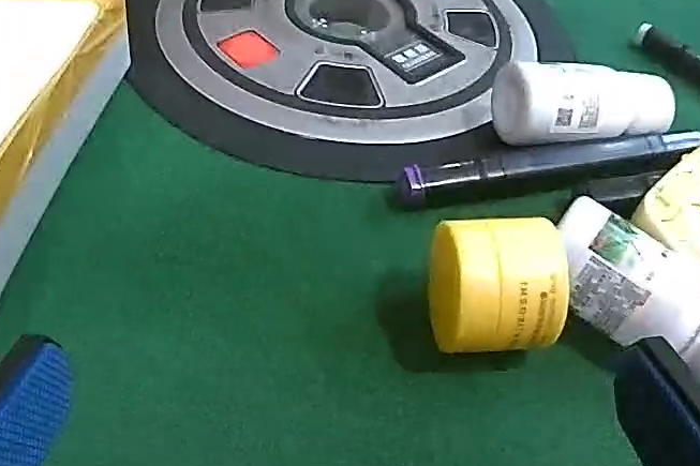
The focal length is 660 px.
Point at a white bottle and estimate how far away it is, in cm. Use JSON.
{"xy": [540, 102], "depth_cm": 24.6}
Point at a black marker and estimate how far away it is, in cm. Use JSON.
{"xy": [552, 165], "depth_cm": 24.7}
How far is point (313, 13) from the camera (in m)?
0.33
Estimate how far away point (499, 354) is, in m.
0.20
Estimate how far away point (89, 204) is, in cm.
22.6
